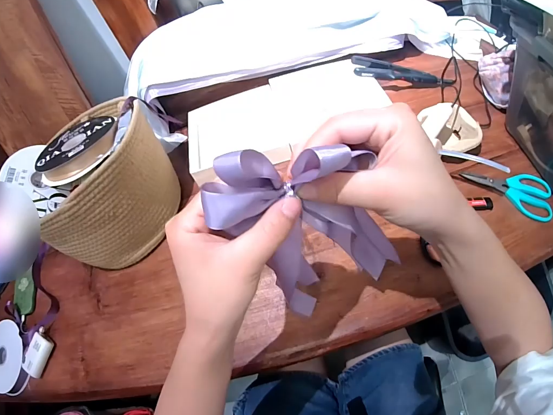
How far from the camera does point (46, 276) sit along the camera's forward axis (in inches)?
23.38

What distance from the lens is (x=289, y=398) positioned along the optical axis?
1.863ft

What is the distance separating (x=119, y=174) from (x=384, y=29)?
0.59 metres

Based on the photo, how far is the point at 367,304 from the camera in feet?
1.36

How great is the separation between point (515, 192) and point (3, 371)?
1024 millimetres

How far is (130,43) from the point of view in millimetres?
670

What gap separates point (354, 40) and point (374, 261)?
1.661 ft

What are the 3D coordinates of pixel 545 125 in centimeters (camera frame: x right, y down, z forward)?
(44.2, -14.2, 39.8)

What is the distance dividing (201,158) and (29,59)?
422 millimetres

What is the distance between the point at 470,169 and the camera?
0.48 meters

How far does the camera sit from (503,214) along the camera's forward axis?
1.431ft

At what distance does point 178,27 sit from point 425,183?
0.66 metres

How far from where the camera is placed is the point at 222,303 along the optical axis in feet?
0.68

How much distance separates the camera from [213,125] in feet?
2.15

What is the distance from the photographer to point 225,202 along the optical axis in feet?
0.66

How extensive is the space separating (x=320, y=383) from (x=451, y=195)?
539mm

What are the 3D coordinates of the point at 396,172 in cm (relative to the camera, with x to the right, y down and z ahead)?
(7.1, -2.1, 18.7)

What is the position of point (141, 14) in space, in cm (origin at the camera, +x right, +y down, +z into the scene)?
(-30.0, -45.3, 62.6)
